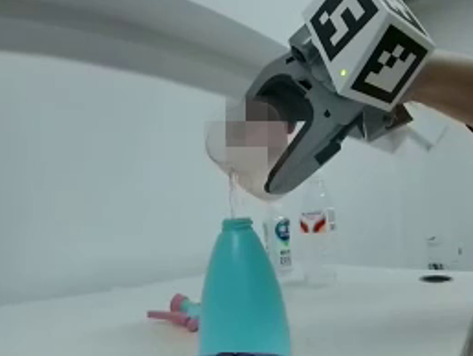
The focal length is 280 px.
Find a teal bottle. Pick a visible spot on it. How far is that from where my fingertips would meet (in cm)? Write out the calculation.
Where the fingertips would meet: pixel (248, 347), depth ≈ 11.0 cm
Teal bottle: pixel (244, 316), depth ≈ 20.9 cm
Ahead = object depth - fingertip depth = 20.9 - 11.0 = 9.9 cm
Right of the fingertips ≈ 0.4 cm
Down from the fingertips ≈ 2.2 cm
Straight-line distance = √(ahead² + right² + down²) = √(9.9² + 0.4² + 2.2²) = 10.1 cm
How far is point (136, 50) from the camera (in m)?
0.684
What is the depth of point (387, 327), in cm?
29.6
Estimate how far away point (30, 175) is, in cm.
52.7
